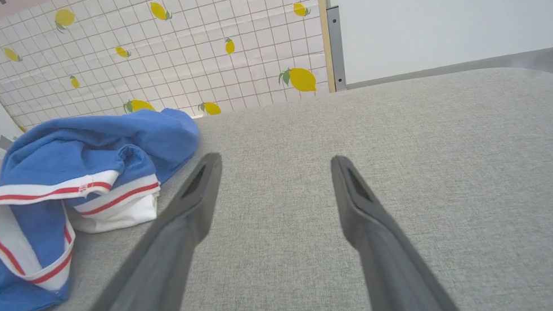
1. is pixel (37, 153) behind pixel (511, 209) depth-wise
Yes
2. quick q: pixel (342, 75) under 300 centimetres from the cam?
Yes
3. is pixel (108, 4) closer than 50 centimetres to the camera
No
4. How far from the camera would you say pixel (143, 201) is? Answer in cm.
26.7 centimetres
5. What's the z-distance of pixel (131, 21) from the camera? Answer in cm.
82.1 centimetres
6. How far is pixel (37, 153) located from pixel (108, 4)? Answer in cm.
78.4 centimetres
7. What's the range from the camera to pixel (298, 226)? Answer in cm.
22.6 centimetres
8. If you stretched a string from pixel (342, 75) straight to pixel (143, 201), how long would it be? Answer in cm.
96.5 centimetres
